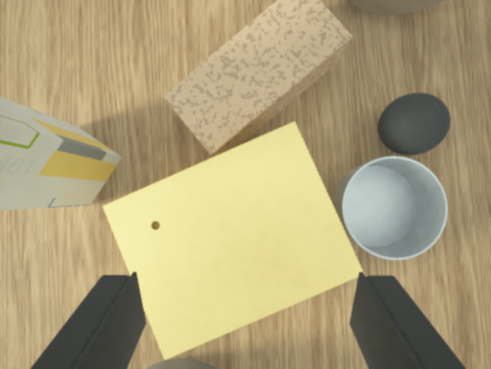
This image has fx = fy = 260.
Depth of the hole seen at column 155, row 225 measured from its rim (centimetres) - 0.7cm
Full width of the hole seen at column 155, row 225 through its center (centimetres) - 0.5cm
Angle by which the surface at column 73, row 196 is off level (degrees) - 90°
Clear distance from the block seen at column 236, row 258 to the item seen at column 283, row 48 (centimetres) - 0.4cm
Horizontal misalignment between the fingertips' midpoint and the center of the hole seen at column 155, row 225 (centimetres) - 5.5cm
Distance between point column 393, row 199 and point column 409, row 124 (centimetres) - 5.6cm
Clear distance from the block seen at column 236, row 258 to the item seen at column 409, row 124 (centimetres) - 5.7cm
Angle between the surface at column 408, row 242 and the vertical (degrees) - 5°
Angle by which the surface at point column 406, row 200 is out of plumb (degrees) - 90°
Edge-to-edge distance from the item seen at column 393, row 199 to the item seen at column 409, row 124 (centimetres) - 0.5cm
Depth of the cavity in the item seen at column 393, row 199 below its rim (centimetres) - 2.5cm
